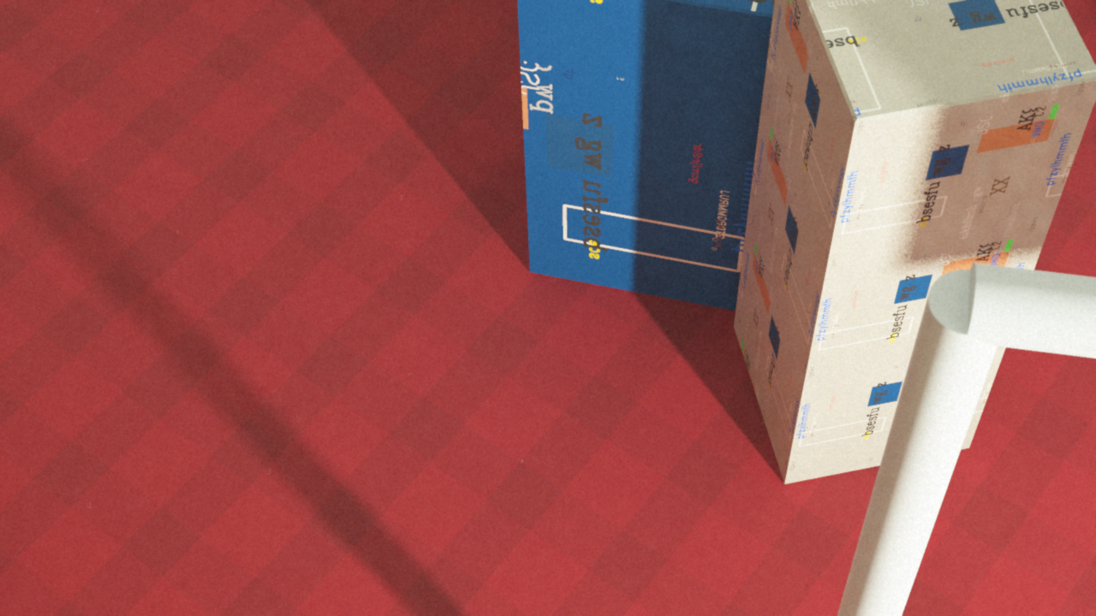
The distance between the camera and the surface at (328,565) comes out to 24.5 in.
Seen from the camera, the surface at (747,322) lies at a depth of 25.6 in.
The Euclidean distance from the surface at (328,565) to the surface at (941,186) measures 10.1 in.
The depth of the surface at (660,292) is 26.8 in.
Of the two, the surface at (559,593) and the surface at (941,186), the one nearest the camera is the surface at (941,186).
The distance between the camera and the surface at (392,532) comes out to 24.7 in.
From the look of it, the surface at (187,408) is 26.0 in from the camera.
